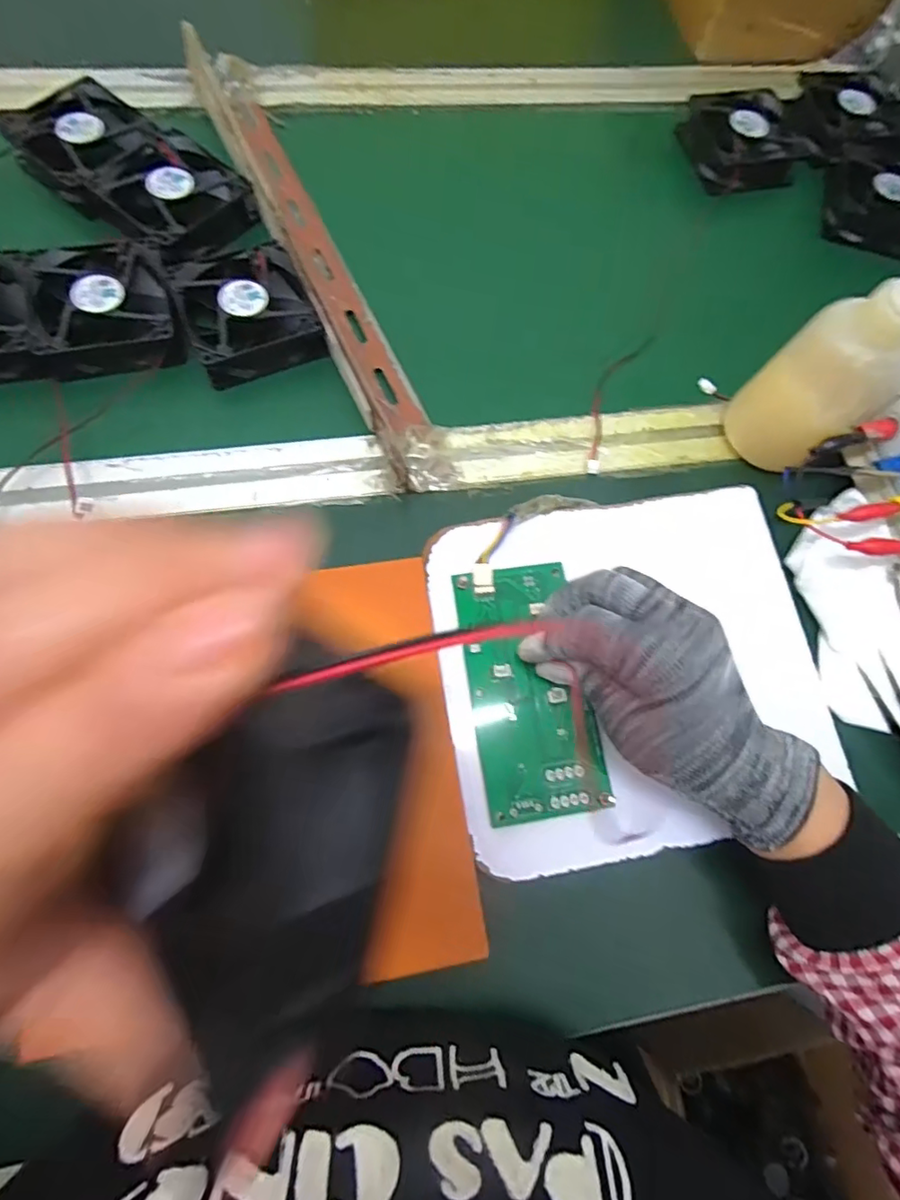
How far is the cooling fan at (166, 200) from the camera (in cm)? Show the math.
Edges: (122, 157), (236, 240)
Real span ≈ 9.8 cm
Span in the image = √((236 − 122)² + (240 − 157)²) = 141 px
Focal length ≈ 560 px
Distance = focal length × real span ÷ span in the image = 560 × 9.8 ÷ 141 = 38.9 cm
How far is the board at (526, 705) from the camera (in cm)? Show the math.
Edges: (508, 568), (551, 819)
Real span ≈ 13.7 cm
Span in the image = √((551 − 508)² + (819 − 568)²) = 255 px
Distance = focal length × real span ÷ span in the image = 560 × 13.7 ÷ 255 = 30.1 cm
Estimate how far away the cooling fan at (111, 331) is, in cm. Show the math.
Edges: (30, 325), (176, 305)
Real span ≈ 9.4 cm
Span in the image = √((176 − 30)² + (325 − 305)²) = 147 px
Distance = focal length × real span ÷ span in the image = 560 × 9.4 ÷ 147 = 35.8 cm
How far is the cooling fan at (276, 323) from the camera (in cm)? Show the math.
Edges: (229, 252), (270, 375)
Real span ≈ 8.5 cm
Span in the image = √((270 − 229)² + (375 − 252)²) = 130 px
Distance = focal length × real span ÷ span in the image = 560 × 8.5 ÷ 130 = 36.6 cm
